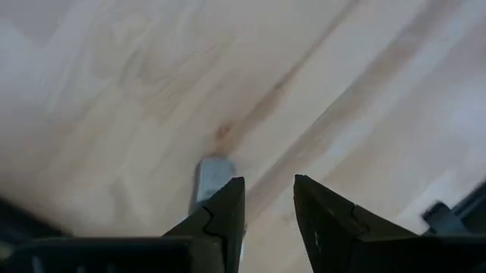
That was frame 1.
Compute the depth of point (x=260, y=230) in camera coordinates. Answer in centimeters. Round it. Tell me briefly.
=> 23 cm or so.
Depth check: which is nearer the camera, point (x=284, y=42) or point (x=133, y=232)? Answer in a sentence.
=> Point (x=284, y=42) is closest.
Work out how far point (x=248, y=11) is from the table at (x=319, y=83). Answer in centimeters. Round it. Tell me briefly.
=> Close to 8 cm.
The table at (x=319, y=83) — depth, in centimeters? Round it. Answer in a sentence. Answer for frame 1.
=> That's 19 cm.
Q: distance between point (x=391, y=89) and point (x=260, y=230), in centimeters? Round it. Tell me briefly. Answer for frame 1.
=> 17 cm or so.
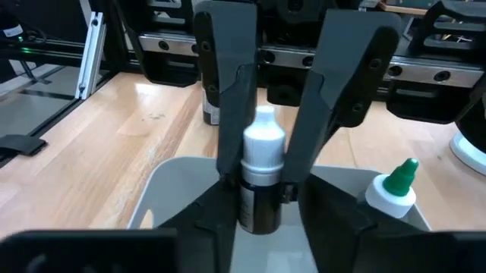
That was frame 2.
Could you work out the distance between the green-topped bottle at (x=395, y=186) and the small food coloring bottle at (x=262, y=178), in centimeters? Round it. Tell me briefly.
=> Best guess: 11 cm.
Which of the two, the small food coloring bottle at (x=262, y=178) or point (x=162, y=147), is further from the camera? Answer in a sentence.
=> I think point (x=162, y=147).
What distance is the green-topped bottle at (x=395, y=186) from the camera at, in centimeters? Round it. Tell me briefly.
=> 15 cm from the camera.
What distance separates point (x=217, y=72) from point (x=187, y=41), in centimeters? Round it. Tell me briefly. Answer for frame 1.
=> About 3 cm, straight-line.
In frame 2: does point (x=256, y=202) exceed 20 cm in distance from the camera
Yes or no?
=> No.
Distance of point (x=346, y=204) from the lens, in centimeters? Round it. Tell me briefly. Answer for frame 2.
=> Looks like 7 cm.
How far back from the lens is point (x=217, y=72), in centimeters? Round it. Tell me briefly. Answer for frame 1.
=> Estimated at 18 cm.
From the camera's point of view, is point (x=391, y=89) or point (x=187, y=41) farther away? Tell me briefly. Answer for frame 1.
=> Probably point (x=391, y=89).
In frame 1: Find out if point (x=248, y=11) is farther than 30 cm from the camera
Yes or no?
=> No.
